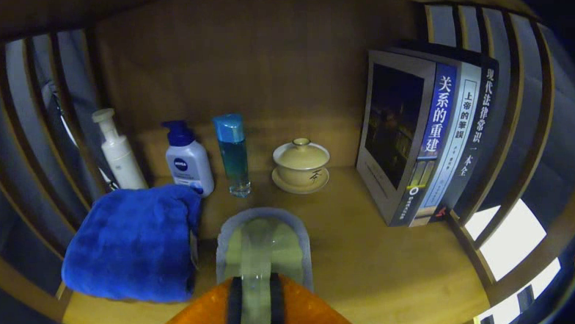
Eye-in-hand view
- Looking from the camera, how much further away is point (215, 217) than the blue towel located at (131, 244)?
- 0.127 meters
- What distance separates point (86, 271) from the camera?
- 0.166 meters
- Work out how far the wooden counter located at (366, 270) is from the blue towel located at (131, 244).
- 0.281 meters
- If you measured from the camera, would point (433, 278) or point (269, 157) be closer?
- point (433, 278)
- depth check: the wooden counter located at (366, 270) vs point (297, 26), which is farther
- point (297, 26)
- Depth reading at point (162, 14)?
- 0.267 meters
- Looking at this photo, what's the depth of point (153, 157)?
- 0.417 meters
